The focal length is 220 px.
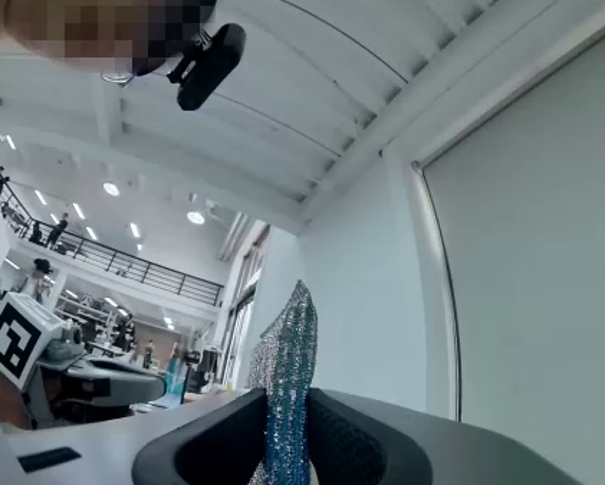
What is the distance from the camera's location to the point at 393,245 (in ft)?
3.473

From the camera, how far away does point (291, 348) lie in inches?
3.77

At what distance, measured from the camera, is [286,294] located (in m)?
1.964

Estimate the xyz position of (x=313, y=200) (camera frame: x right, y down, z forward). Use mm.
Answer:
(104, -380, 1996)

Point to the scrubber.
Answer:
(282, 443)

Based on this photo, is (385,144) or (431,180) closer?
(431,180)

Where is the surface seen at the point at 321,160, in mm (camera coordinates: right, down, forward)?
(159, -701, 1850)

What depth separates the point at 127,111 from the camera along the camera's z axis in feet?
4.645

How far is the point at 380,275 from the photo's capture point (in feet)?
3.431

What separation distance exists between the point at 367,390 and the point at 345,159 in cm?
158.3

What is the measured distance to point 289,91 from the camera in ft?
4.541

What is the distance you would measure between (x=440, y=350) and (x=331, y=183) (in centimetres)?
145.0

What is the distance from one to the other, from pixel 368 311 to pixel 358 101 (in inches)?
53.90

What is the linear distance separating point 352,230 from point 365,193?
0.282 meters

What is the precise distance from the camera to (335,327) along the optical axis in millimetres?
1172

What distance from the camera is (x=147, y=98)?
1360mm

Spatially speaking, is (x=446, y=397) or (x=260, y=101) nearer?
(x=446, y=397)
